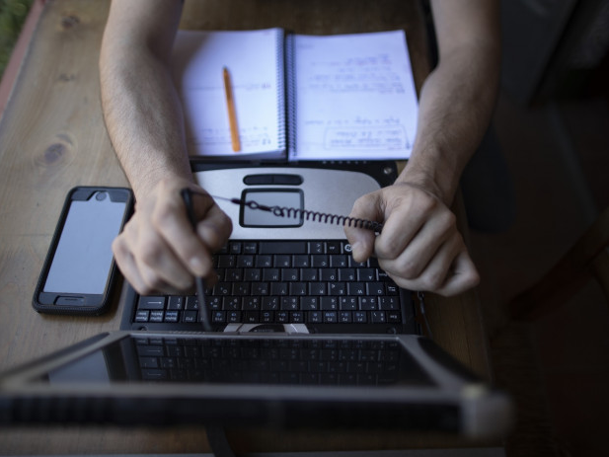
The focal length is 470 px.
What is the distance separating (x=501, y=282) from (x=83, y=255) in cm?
132

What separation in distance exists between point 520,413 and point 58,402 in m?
1.26

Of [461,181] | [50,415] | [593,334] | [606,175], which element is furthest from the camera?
[606,175]

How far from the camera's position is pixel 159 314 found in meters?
0.63

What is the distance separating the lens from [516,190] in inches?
68.6

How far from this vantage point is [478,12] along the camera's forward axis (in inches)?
35.6

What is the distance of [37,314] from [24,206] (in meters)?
0.19

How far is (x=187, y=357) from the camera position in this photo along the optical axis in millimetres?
557

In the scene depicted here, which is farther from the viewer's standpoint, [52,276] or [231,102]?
[231,102]

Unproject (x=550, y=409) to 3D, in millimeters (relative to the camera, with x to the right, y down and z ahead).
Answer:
(687, 506, 1346)

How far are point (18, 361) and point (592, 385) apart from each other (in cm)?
148

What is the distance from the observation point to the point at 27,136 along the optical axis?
802 mm

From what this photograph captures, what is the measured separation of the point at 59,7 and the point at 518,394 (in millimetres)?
1473

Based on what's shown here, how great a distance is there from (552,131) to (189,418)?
6.29ft

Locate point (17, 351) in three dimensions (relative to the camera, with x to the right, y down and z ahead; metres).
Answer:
(-0.39, 0.17, 0.62)

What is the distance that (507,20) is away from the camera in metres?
1.86

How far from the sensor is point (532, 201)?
68.1 inches

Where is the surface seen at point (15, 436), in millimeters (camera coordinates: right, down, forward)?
(-356, 256, 565)

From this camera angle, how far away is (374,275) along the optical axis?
674mm

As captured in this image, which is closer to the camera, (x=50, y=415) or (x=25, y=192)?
(x=50, y=415)

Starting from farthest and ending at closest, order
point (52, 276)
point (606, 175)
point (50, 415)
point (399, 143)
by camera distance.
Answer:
1. point (606, 175)
2. point (399, 143)
3. point (52, 276)
4. point (50, 415)

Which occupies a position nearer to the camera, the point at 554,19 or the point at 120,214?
the point at 120,214

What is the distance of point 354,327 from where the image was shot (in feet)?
2.06
